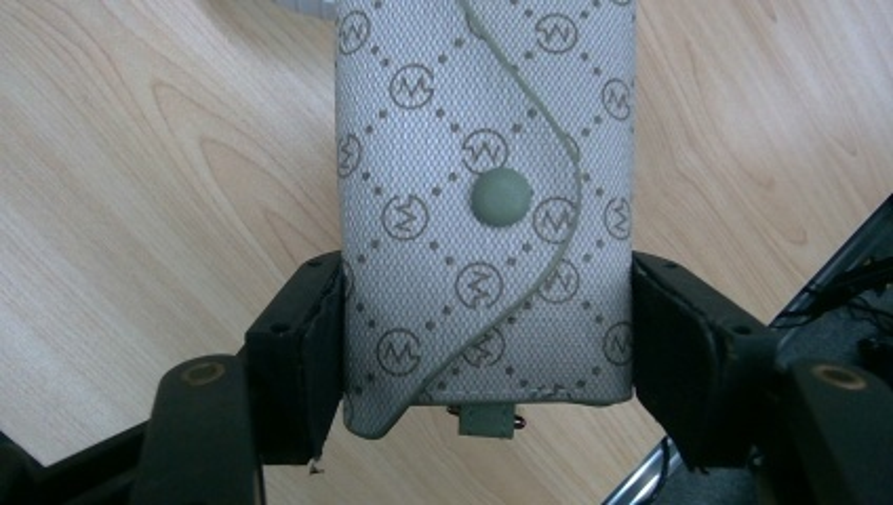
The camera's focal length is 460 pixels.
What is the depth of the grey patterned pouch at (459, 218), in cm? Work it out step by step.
True size ≈ 4.8 cm
Opposite edges: (342, 218), (628, 218)
Apparent size = 628 - 342 = 286 px
Depth = focal length × true size / apparent size = 460 × 4.8 / 286 = 7.7 cm
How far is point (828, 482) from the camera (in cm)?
4.7
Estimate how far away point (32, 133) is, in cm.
17.6
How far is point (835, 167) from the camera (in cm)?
26.8
